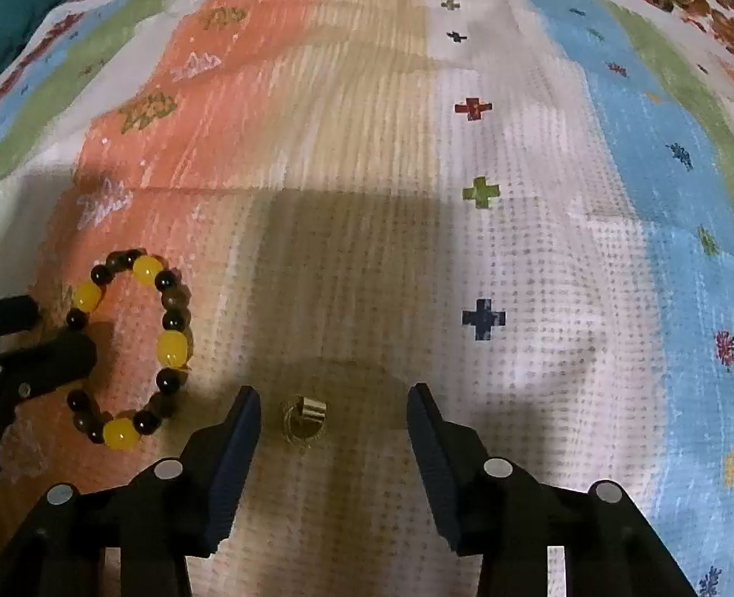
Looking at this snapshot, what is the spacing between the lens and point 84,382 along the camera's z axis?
127 mm

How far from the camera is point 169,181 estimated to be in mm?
171

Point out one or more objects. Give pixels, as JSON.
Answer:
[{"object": "small gold ring", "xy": [305, 417]}, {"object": "bracelet", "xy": [172, 348]}]

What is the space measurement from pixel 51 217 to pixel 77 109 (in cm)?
11.9

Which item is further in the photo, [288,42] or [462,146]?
[288,42]

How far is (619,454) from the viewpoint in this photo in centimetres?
11.1

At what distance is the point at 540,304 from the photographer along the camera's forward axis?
0.136m

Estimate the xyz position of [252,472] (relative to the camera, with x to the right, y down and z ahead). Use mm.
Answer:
(-38, 59, 117)

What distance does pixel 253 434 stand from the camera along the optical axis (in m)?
0.100

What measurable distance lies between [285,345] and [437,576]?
97 millimetres

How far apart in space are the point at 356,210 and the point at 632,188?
0.144 meters

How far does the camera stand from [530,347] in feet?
0.425

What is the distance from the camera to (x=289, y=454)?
120 mm

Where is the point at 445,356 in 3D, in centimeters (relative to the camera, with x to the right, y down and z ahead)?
(2.7, 2.0, 13.2)

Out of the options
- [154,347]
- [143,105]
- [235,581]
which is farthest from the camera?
[143,105]

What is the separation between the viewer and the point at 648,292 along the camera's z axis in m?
0.136

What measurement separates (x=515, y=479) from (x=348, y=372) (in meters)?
0.072
